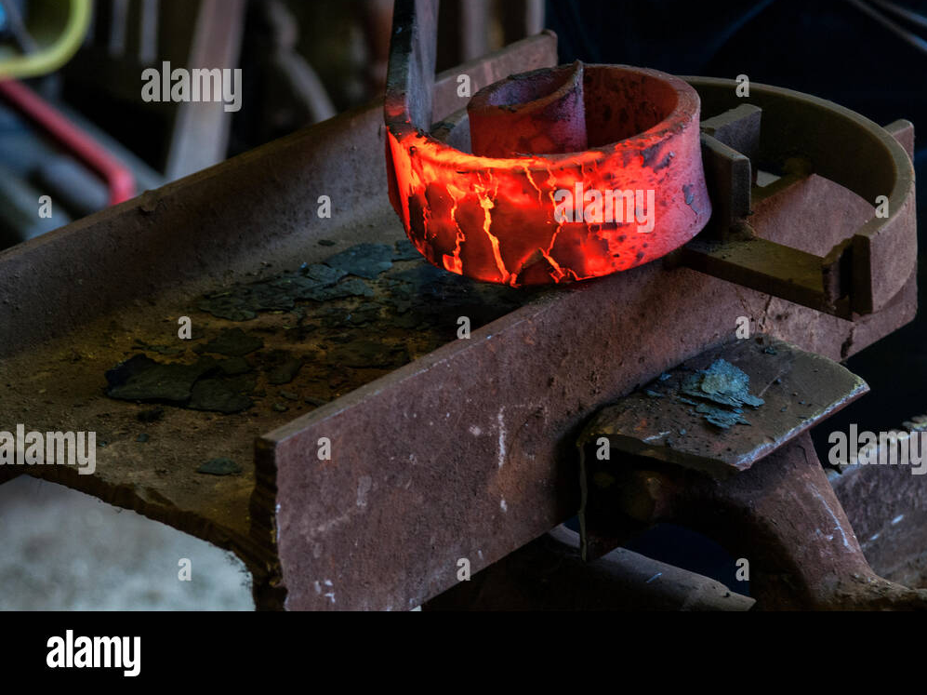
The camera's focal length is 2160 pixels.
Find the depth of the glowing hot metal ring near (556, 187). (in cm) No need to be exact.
129 cm
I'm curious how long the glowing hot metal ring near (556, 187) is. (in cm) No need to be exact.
19 cm
